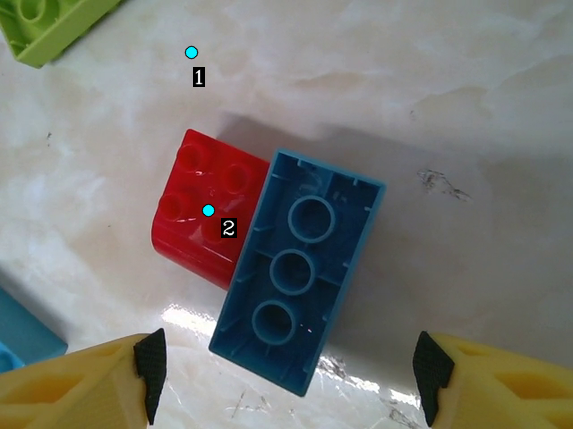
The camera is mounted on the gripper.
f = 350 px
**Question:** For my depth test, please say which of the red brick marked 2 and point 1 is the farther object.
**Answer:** Point 1

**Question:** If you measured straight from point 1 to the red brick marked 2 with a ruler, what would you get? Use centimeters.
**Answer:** 6.3 cm

